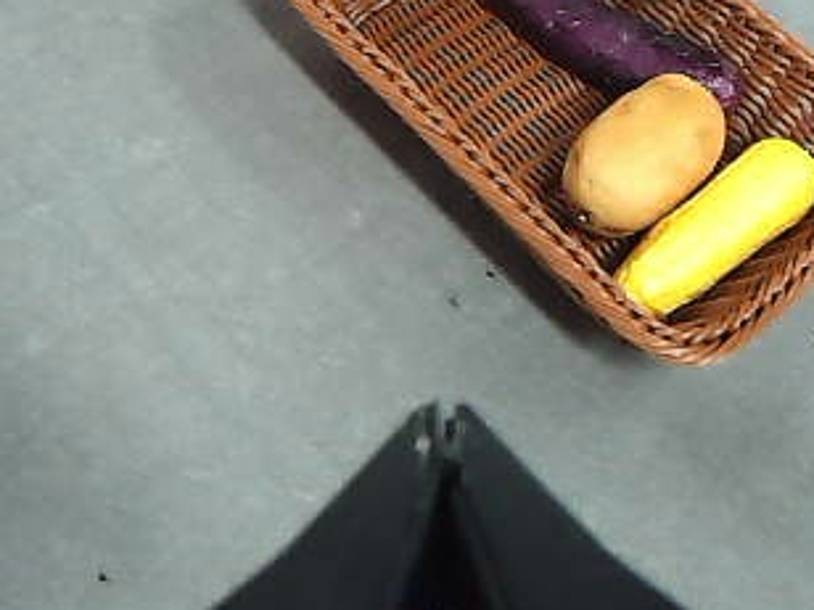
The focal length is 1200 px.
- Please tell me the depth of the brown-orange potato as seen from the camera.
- 55.1 cm
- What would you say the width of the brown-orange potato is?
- 5.7 cm
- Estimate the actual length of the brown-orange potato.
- 8.8 cm
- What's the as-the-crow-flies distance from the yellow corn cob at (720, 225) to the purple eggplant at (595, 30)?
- 13.2 cm
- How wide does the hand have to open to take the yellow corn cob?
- 3.8 cm
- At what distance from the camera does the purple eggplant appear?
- 61.6 cm
